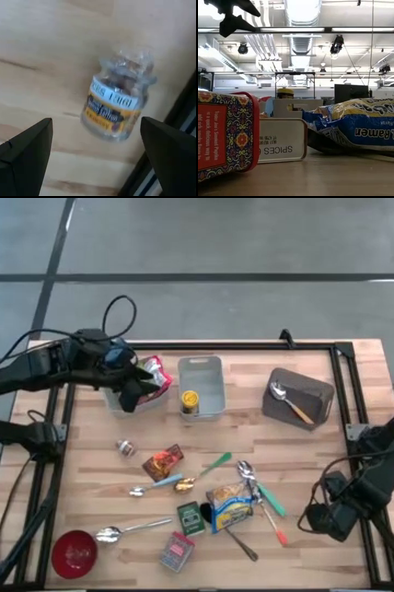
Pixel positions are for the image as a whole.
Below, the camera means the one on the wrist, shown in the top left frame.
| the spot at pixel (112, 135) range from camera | 13 cm |
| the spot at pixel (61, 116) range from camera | 16 cm |
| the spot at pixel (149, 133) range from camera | 10 cm |
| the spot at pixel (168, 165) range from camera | 8 cm |
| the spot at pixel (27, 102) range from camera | 15 cm |
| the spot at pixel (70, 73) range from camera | 14 cm |
